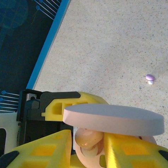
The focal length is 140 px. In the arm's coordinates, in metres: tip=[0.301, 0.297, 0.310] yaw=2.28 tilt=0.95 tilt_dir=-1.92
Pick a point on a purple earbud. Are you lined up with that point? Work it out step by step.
Purple earbud: pixel (149, 77)
Where the gripper would land, going straight down: (87, 136)
Gap right in the image ~ 0.005 m
Gap up in the image ~ 0.137 m
Image right, in the arm's axes = (cos(yaw), sin(yaw)) = (cos(2.28), sin(2.28)) = (-0.651, 0.759)
Image up, in the arm's axes = (-sin(yaw), cos(yaw)) = (-0.759, -0.651)
Move = gap right * image right + gap up * image up = 0.005 * (-0.651, 0.759) + 0.137 * (-0.759, -0.651) = (-0.107, -0.085) m
New position = tip + move = (0.301, 0.297) + (-0.107, -0.085) = (0.194, 0.212) m
Distance to move = sqrt((-0.107)**2 + (-0.085)**2) = 0.137 m
Lined up (within 0.02 m)? 0.137 >= 0.02, so no
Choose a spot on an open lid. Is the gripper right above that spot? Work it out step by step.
Open lid: pixel (113, 119)
Where the gripper would land, going straight down: (87, 136)
Gap right in the image ~ 0.028 m
Gap up in the image ~ 0.009 m
Image right, in the arm's axes = (cos(yaw), sin(yaw)) = (cos(2.28), sin(2.28)) = (-0.651, 0.759)
Image up, in the arm's axes = (-sin(yaw), cos(yaw)) = (-0.759, -0.651)
Move = gap right * image right + gap up * image up = 0.028 * (-0.651, 0.759) + 0.009 * (-0.759, -0.651) = (-0.025, 0.015) m
New position = tip + move = (0.301, 0.297) + (-0.025, 0.015) = (0.276, 0.312) m
Distance to move = sqrt((-0.025)**2 + 0.015**2) = 0.029 m
Lined up (within 0.02 m)? 0.029 >= 0.02, so no
